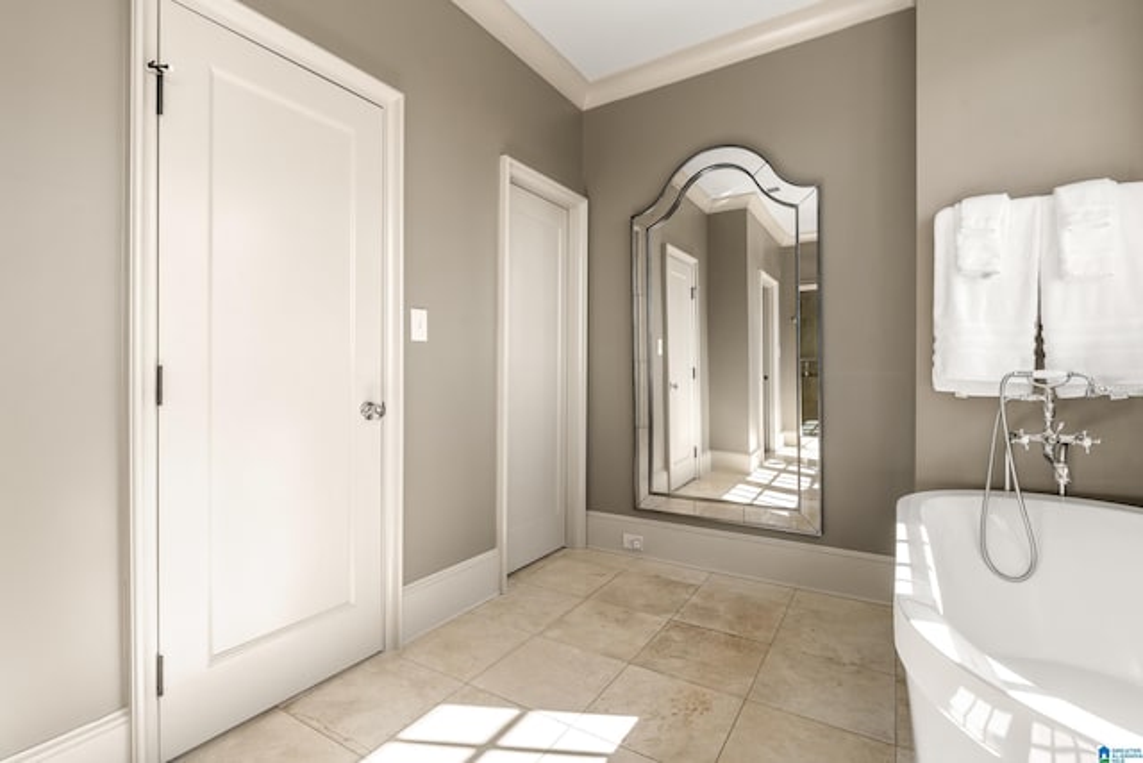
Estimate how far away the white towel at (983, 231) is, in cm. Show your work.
Opposite edges: (985, 194), (978, 278)
True size ≈ 29.5 cm
Size in pixels = √((985 - 978)² + (278 - 194)²) = 84 px
Focal length ≈ 540 px
Depth = focal length · true size / size in pixels = 540 · 29.5 / 84 = 189.6 cm
